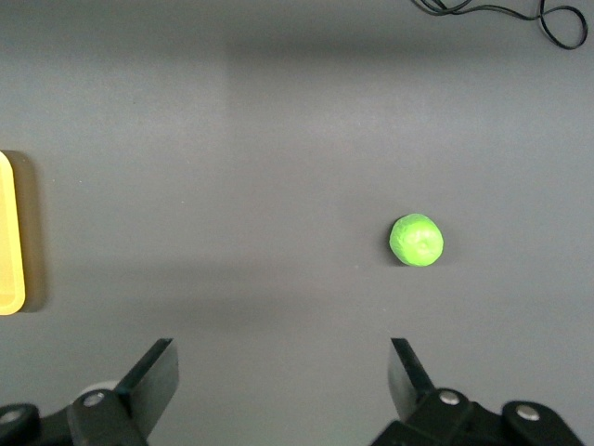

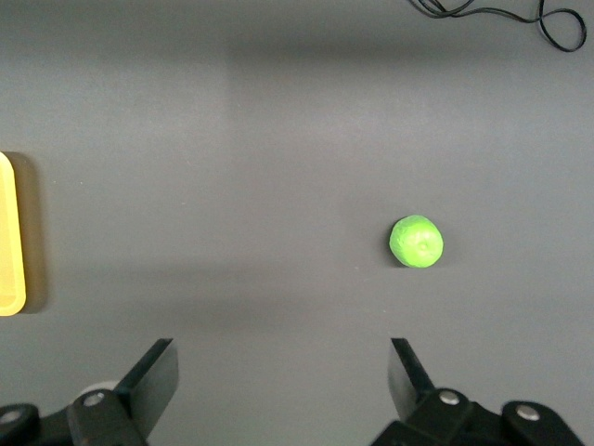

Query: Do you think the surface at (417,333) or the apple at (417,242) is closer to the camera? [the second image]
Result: apple at (417,242)
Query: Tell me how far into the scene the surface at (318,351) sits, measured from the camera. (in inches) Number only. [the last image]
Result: 23
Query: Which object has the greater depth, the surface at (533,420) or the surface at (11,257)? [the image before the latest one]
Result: surface at (11,257)
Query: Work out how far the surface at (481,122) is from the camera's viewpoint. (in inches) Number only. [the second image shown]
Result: 21
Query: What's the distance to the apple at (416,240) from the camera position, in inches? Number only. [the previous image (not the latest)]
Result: 19
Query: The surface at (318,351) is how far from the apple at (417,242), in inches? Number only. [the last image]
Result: 10
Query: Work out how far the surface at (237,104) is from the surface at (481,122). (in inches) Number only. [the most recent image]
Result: 14
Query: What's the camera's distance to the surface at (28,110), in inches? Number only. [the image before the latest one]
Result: 21
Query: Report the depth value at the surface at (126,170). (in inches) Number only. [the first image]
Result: 22
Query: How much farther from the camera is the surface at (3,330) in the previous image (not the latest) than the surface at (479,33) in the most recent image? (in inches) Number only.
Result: 3
